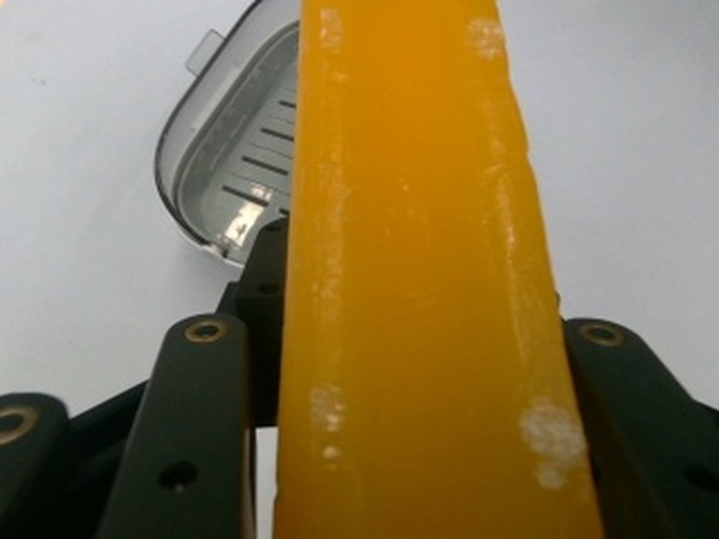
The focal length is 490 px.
Find the difference in distance from the camera, the slotted dish seen at (x=228, y=169) versus the soap bar seen at (x=423, y=279). Report lengths in cm.
=> 14 centimetres
Guess how far the surface at (x=367, y=185) is from the lens. Report lengths in cm.
=> 8 centimetres
Range to the surface at (x=542, y=142) (cm)?
=> 25 centimetres
I want the one farther from the camera, the surface at (x=654, y=360) or the surface at (x=201, y=90).
=> the surface at (x=201, y=90)
Would you say the surface at (x=387, y=187) is behind the surface at (x=668, y=28), depth-wise, from the camera's view? (Y/N)
=> N
Based on this photo, what's the distance between the soap bar seen at (x=423, y=279) and the slotted dish seen at (x=228, y=169) (cm)?
=> 16 centimetres
Where along the depth axis is the surface at (x=392, y=151), counting from the camera (cm)?
=> 8 centimetres
Not the pixel distance, the real one: how far is the surface at (x=542, y=142) from the surface at (x=654, y=360) (cm)?
=> 20 centimetres
